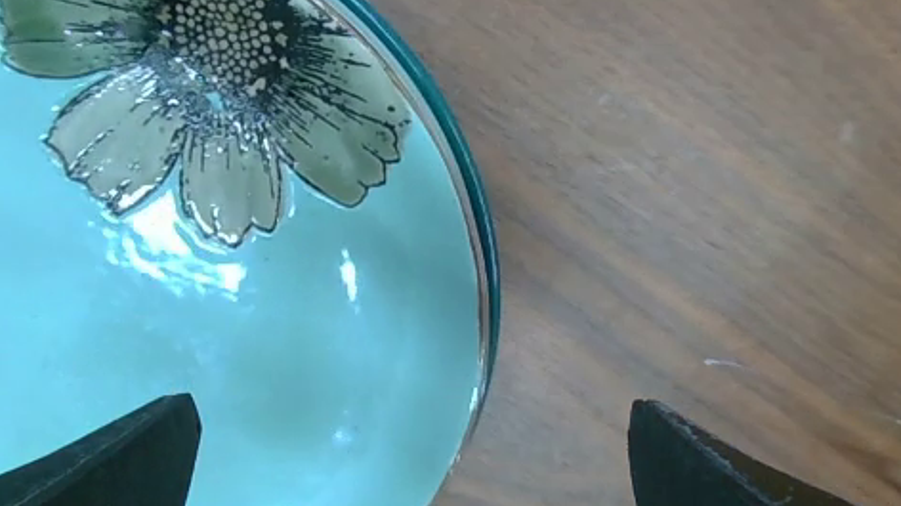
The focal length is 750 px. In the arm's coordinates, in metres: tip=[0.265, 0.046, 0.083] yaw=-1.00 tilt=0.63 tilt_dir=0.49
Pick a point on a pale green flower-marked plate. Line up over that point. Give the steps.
Pale green flower-marked plate: pixel (144, 163)
Spot straight below the gripper: (405, 346)
Error right in the picture ≈ -0.067 m
Error up in the picture ≈ 0.047 m
Picture right, in the arm's axes = (cos(yaw), sin(yaw)) = (cos(-1.00), sin(-1.00)) = (0.540, -0.841)
Picture up, in the arm's axes = (-sin(yaw), cos(yaw)) = (0.841, 0.540)
Move = error right × picture right + error up × picture up = -0.067 × (0.540, -0.841) + 0.047 × (0.841, 0.540) = (0.003, 0.082) m
Goal = tip + move = (0.265, 0.046) + (0.003, 0.082) = (0.268, 0.128) m
Distance to move = √(0.003² + 0.082²) = 0.082 m
Lined up before moving (within 0.02 m)? 0.082 ≥ 0.02, so no
